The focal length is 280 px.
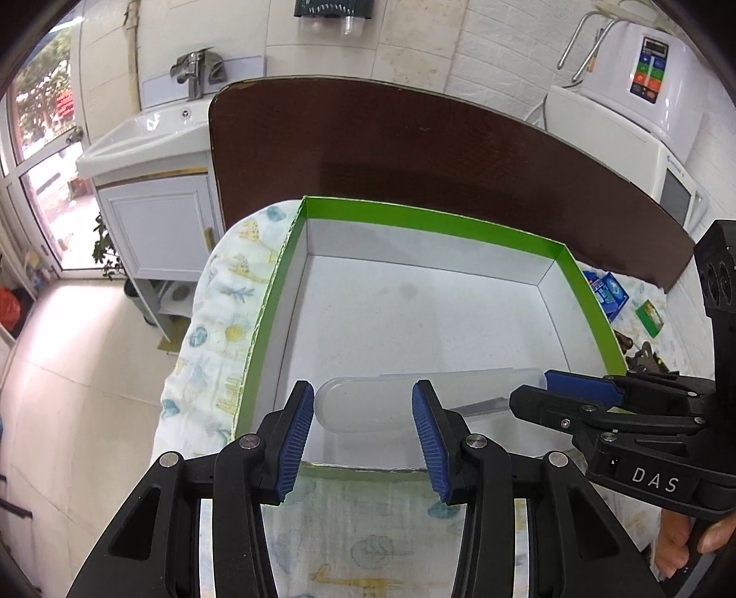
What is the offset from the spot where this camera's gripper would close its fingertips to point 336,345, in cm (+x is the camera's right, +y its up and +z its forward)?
(-2.3, 1.1, 8.9)

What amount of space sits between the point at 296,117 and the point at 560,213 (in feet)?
1.03

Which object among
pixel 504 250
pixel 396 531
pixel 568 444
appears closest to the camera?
pixel 396 531

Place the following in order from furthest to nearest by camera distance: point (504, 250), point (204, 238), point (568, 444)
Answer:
point (204, 238)
point (504, 250)
point (568, 444)

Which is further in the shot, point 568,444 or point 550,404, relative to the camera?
point 568,444

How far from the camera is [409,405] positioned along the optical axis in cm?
12.9

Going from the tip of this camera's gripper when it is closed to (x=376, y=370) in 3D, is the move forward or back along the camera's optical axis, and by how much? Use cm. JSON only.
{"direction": "forward", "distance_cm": 8.0}

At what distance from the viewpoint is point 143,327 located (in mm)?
922

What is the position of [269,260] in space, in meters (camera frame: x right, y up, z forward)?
(-0.096, 0.053, 0.265)

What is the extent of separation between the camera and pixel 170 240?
21.57 inches

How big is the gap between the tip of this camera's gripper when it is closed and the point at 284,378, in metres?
0.09

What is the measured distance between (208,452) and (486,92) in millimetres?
914

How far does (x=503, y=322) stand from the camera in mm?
257

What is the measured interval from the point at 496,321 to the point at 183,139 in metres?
0.54

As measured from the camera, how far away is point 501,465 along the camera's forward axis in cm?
6.4

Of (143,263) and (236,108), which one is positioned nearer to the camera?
(236,108)

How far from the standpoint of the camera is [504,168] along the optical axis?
9.51 inches

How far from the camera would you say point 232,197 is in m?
0.27

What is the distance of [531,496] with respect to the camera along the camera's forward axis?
6.1 cm

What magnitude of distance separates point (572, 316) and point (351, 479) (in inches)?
10.03

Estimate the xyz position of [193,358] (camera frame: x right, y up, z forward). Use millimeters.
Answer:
(-137, -34, 194)

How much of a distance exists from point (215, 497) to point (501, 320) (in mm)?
270

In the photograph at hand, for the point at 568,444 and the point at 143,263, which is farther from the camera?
the point at 143,263

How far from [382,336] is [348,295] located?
0.05 m

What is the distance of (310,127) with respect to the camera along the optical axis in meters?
0.22

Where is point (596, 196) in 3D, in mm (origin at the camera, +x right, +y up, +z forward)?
(289, 148, 244)

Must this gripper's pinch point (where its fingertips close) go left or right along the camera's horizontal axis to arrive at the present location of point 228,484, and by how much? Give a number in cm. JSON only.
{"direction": "left", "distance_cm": 3.5}
